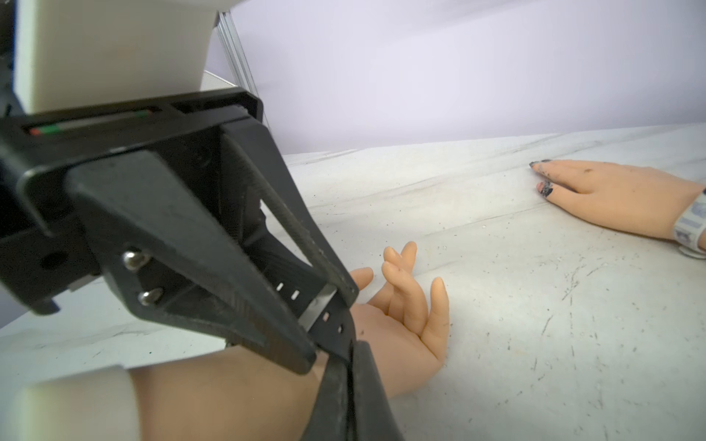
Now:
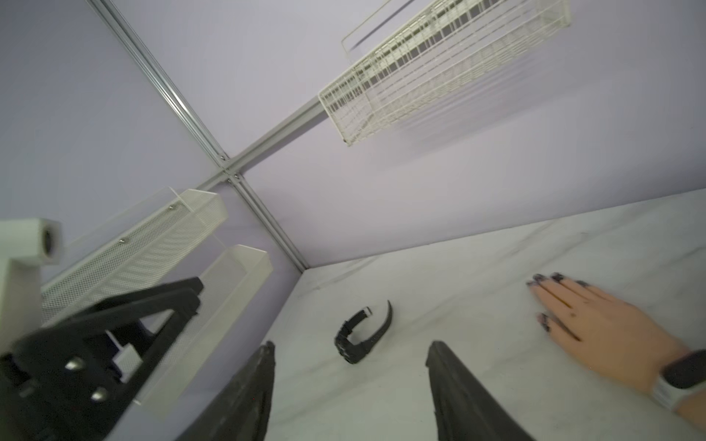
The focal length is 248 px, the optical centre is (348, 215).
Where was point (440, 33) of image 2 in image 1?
out of view
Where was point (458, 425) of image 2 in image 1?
on the gripper
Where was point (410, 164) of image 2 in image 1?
[433, 31]
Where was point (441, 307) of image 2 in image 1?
[425, 182]
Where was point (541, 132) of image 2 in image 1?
[594, 14]
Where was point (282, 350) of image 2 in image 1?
hidden
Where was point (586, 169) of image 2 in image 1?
[620, 78]
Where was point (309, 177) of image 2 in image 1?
[309, 27]
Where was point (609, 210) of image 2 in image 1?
[627, 129]
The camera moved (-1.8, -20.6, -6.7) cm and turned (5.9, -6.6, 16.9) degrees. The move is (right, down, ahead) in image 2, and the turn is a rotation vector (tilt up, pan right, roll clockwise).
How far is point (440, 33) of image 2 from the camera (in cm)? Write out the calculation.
Same point in image 1: out of view, so can't triangulate
Estimated depth ~ 38.4 cm
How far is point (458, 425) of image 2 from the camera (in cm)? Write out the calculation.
Same point in image 1: it moves with the camera, so can't triangulate
Estimated depth ~ 7.3 cm
